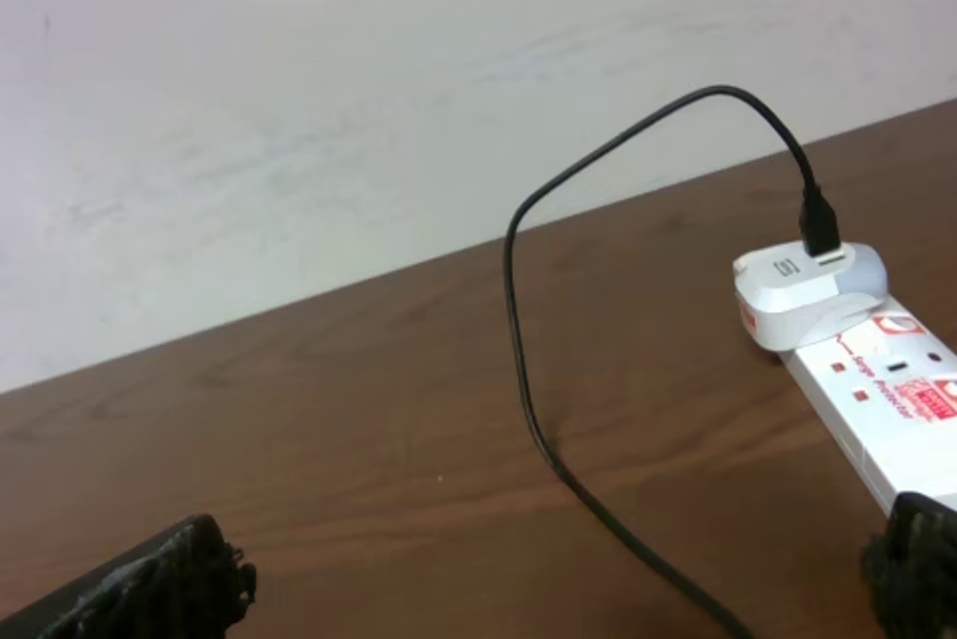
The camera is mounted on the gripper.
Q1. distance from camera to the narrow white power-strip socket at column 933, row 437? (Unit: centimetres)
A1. Around 25.6 cm.

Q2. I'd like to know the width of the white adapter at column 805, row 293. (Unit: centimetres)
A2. Around 4.8 cm.

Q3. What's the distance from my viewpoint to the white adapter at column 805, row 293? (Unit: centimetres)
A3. Around 31.6 cm.

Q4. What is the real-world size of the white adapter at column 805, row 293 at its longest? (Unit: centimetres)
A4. Around 7.1 cm.

